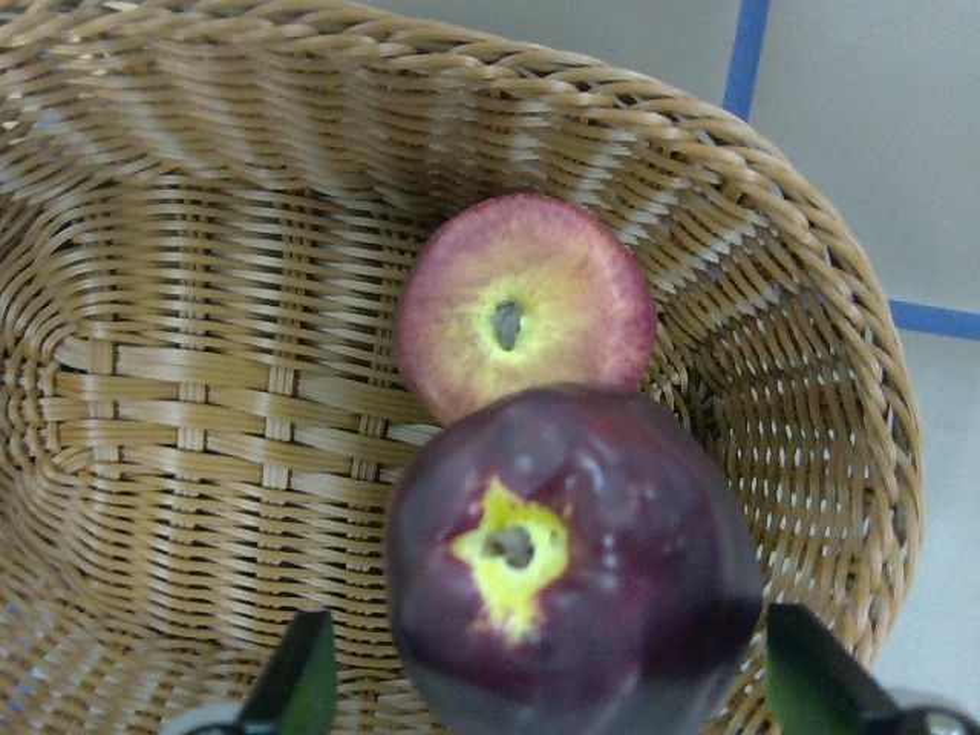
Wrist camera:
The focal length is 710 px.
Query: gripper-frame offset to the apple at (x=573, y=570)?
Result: 0.4 cm right, then 1.9 cm up, then 1.5 cm back
